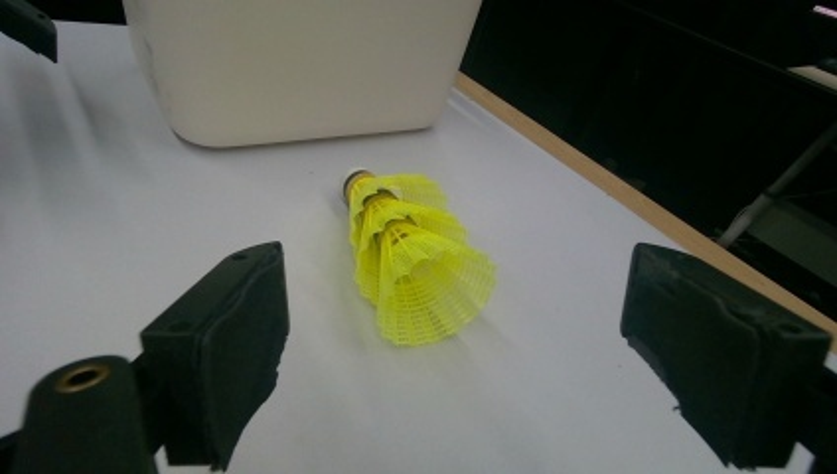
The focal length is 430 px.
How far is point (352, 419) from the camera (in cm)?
19.1
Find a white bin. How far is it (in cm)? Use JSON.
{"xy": [271, 72], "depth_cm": 28.8}
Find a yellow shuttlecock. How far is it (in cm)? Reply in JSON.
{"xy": [423, 275], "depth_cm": 24.7}
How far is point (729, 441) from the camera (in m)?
0.068
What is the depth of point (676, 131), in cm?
145.2
